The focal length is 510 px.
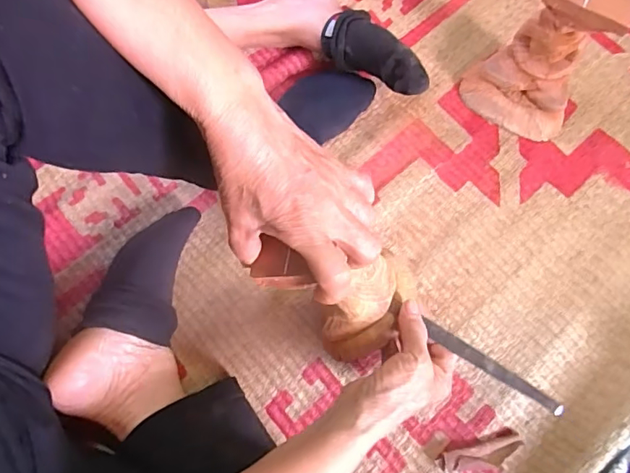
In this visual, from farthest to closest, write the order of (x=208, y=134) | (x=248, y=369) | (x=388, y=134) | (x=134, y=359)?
(x=388, y=134)
(x=248, y=369)
(x=134, y=359)
(x=208, y=134)

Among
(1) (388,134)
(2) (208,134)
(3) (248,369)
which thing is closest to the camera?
(2) (208,134)

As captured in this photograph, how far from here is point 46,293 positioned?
40.1 cm

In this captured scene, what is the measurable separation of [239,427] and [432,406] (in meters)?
0.187

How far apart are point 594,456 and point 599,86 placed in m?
0.410

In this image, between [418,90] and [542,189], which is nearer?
[418,90]

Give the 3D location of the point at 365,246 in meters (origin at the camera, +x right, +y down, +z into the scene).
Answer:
(0.034, 0.006, 0.339)

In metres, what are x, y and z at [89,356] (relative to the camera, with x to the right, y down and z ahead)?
(-0.191, 0.101, 0.444)

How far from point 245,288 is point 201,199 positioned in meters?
0.113

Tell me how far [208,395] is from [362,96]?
1.164ft

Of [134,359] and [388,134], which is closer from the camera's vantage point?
[134,359]

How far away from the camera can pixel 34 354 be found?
40.7 centimetres

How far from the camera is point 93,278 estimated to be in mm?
545

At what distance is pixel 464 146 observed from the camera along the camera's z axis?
0.572 metres

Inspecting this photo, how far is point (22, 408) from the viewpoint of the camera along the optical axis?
368mm

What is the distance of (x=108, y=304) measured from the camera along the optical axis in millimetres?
477

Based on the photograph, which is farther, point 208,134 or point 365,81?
point 365,81

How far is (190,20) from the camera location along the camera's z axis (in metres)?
0.281

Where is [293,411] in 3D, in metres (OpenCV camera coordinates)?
(-0.020, 0.169, 0.500)

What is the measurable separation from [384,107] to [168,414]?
39.2 centimetres

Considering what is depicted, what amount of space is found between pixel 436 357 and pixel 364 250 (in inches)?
6.24

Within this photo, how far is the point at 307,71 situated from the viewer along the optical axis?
0.597 meters

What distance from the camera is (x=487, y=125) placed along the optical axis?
1.897 feet
